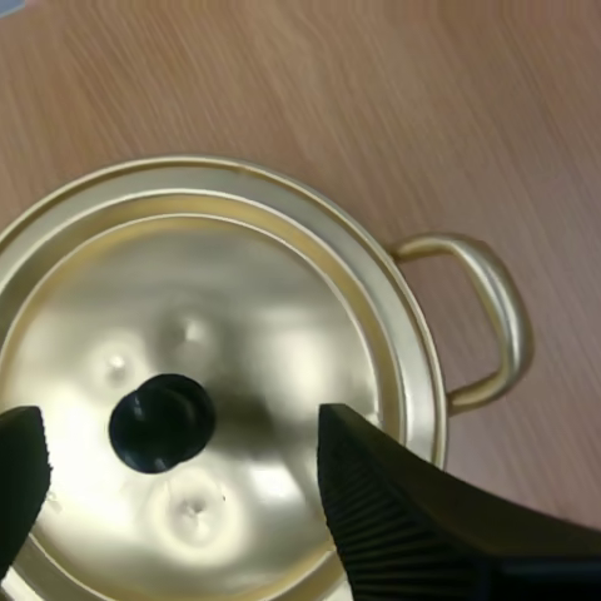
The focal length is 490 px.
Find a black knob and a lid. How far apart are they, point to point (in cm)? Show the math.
Black knob: pixel (163, 422), depth ~ 13.8 cm
Lid: pixel (209, 272), depth ~ 17.4 cm
Gap in the image plane ~ 4.6 cm
Depth gap = 17.4 - 13.8 = 3.6 cm
Distance = sqrt(gap in the image plane**2 + depth gap**2) = sqrt(4.6**2 + 3.6**2) = 5.8 cm
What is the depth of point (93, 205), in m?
0.176
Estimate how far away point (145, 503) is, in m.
0.169
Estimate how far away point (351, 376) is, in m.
0.163
